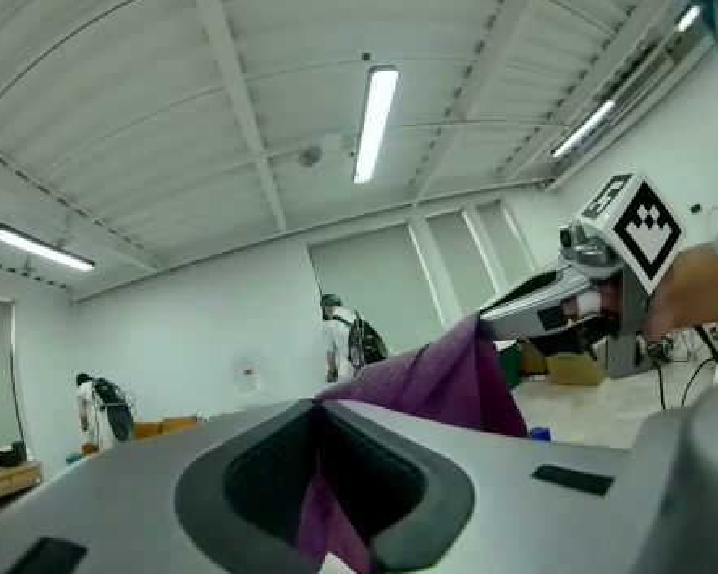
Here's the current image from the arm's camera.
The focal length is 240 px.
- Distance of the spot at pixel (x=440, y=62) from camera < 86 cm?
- nope
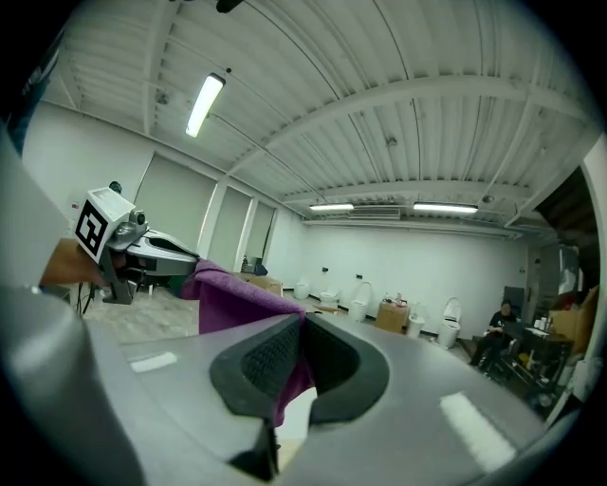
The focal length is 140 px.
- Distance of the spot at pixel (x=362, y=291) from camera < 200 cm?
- nope
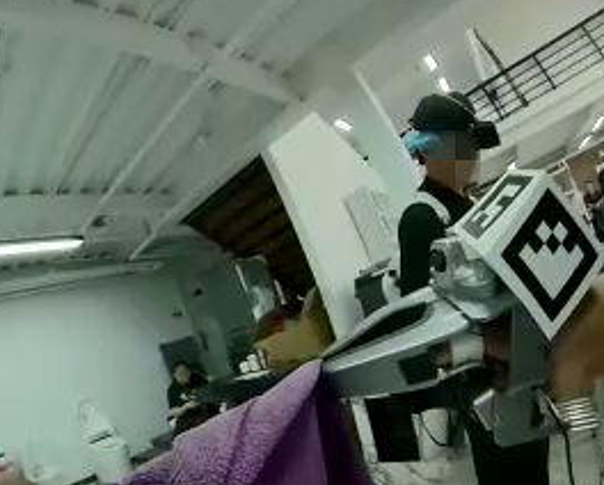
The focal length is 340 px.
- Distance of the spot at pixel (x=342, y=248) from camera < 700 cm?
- yep
